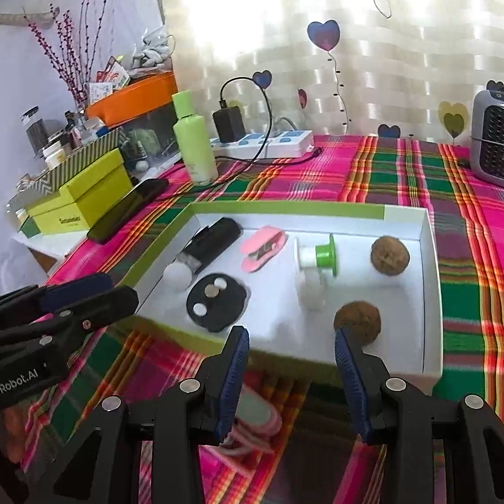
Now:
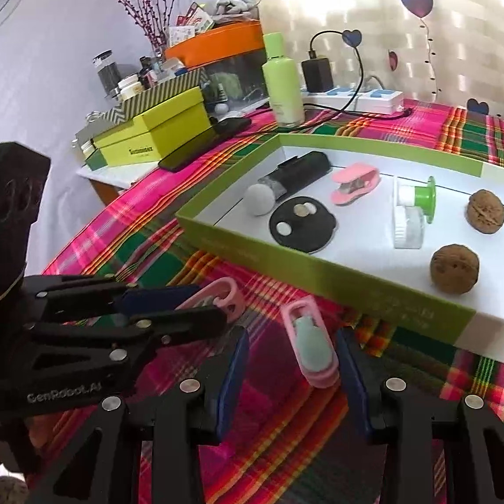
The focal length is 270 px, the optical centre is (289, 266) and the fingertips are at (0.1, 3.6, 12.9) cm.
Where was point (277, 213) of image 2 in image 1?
[192, 294]
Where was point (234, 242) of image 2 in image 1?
[158, 329]
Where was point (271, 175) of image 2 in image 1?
[186, 250]
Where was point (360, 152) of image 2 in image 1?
[266, 213]
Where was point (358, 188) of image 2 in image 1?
[266, 252]
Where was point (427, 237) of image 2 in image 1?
[333, 292]
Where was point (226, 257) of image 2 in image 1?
[157, 336]
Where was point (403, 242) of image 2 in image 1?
[307, 306]
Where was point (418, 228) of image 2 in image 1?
[319, 290]
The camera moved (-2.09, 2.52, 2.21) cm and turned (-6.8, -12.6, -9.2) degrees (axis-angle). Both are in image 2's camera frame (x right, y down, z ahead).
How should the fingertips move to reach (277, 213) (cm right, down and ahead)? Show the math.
Match in image 1: (192, 294)
Lens distortion: small
Without the rotation = (192, 294) rotated by (6.8, 12.6, 9.2) degrees = (255, 251)
Parallax in y = 251 − 213 = 38 px
Pixels from centre = 251 − 266 = -15 px
Depth = (focal length × move down − pixels from centre × move ahead) ÷ parallax = (270 × 2.52 − (-15) × 2.21) ÷ 38 = (680.4 − (-33.15)) ÷ 38 = 713.55 ÷ 38 = 18.8 cm
Right of the camera = (x − centre x) × depth ÷ focal length = (277 − 289) × 18.8 ÷ 270 = -0.8 cm
Down from the camera = (y − centre y) × depth ÷ focal length = (213 − 266) × 18.8 ÷ 270 = -3.7 cm
Offset = (right, down, depth) − fingertips = (-0.8, -3.7, 18.8) − (0.1, 3.6, 12.9) = (-0.9, -7.3, 5.9) cm
Between the fingers? no
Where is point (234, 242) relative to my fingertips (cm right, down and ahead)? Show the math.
Match in image 1: (158, 329)
Lens distortion: too large to triangulate
Estimated depth ≈ 16.7 cm
Right of the camera = (x − centre x) × depth ÷ focal length = (234 − 289) × 16.7 ÷ 270 = -3.4 cm
Down from the camera = (y − centre y) × depth ÷ focal length = (242 − 266) × 16.7 ÷ 270 = -1.5 cm
Offset = (right, down, depth) − fingertips = (-3.4, -1.5, 16.7) − (0.1, 3.6, 12.9) = (-3.5, -5.1, 3.8) cm
Between the fingers? no
